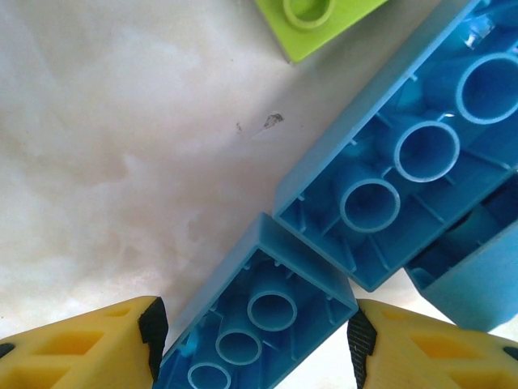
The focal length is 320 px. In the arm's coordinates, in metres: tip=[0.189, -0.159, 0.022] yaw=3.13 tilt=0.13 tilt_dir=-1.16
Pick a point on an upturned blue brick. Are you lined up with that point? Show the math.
Upturned blue brick: pixel (267, 324)
Spot straight below the gripper: (256, 313)
Gap right in the picture ≈ 0.003 m
Gap up in the picture ≈ 0.003 m
Picture right, in the arm's axes = (cos(yaw), sin(yaw)) = (cos(3.13), sin(3.13)) = (-1.000, 0.012)
Picture up, in the arm's axes = (-sin(yaw), cos(yaw)) = (-0.012, -1.000)
Move = gap right × picture right + gap up × picture up = 0.003 × (-1.000, 0.012) + 0.003 × (-0.012, -1.000) = (-0.003, -0.003) m
New position = tip + move = (0.189, -0.159) + (-0.003, -0.003) = (0.186, -0.162) m
Distance to move = √((-0.003)² + (-0.003)²) = 0.004 m
Lined up (within 0.02 m)? 0.004 < 0.02, so yes
